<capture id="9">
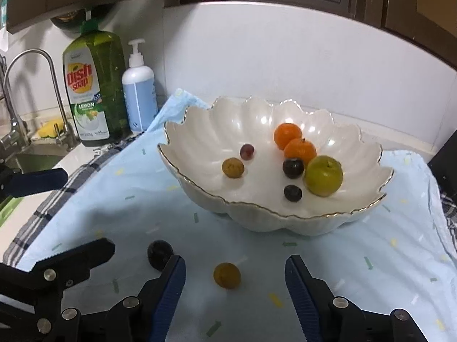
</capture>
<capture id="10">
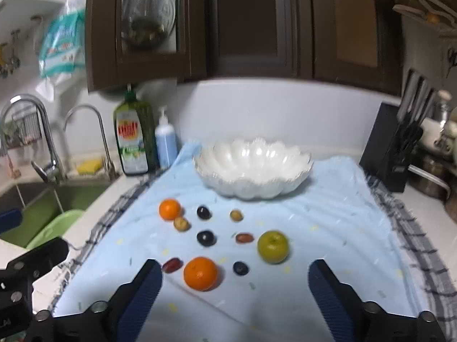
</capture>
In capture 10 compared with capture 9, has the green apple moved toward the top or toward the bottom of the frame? toward the bottom
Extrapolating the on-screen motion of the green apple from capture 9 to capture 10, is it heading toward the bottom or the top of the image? the bottom
